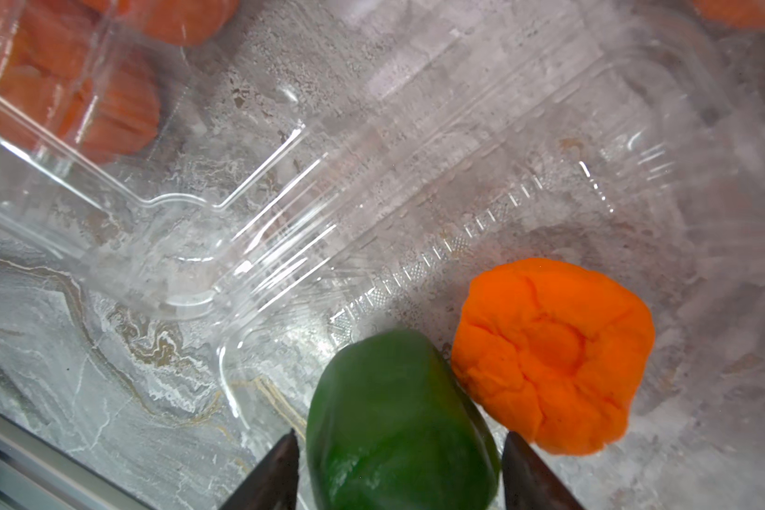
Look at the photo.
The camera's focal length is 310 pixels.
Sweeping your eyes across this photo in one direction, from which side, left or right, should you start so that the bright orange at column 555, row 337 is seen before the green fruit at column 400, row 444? right
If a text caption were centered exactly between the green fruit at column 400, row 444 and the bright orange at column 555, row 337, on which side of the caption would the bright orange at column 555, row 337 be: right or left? right
